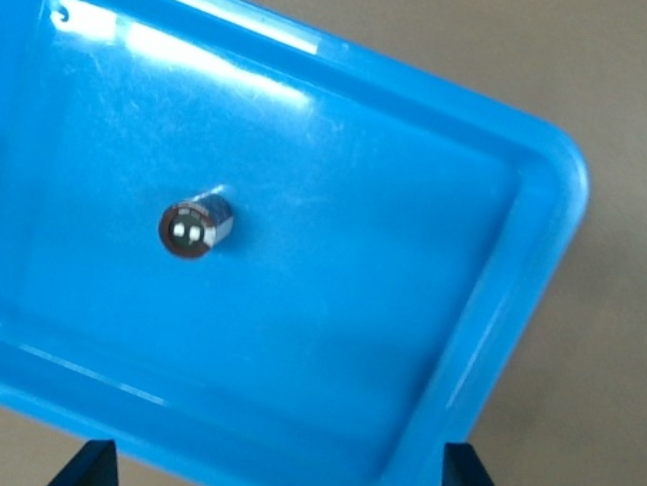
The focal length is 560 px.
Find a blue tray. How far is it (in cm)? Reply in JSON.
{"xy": [296, 369], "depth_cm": 34.3}
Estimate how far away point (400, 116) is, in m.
0.299
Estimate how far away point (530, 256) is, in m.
0.290
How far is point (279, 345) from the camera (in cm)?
34.0
